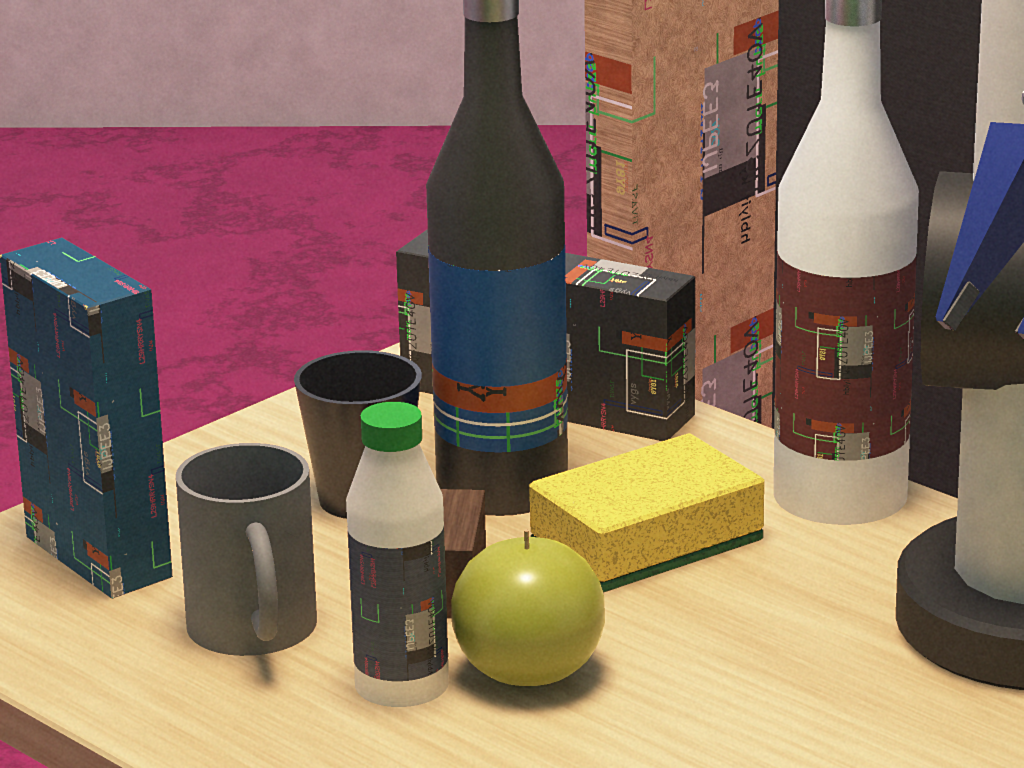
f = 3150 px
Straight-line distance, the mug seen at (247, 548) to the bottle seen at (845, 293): 0.35 m.
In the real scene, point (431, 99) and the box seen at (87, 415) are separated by 3.44 m, point to point.
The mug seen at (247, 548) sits 1.61 m from the camera.
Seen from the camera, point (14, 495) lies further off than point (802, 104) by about 1.70 m.
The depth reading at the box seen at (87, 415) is 1.66 m.
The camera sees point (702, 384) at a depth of 3.74 m.
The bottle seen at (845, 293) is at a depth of 1.70 m.
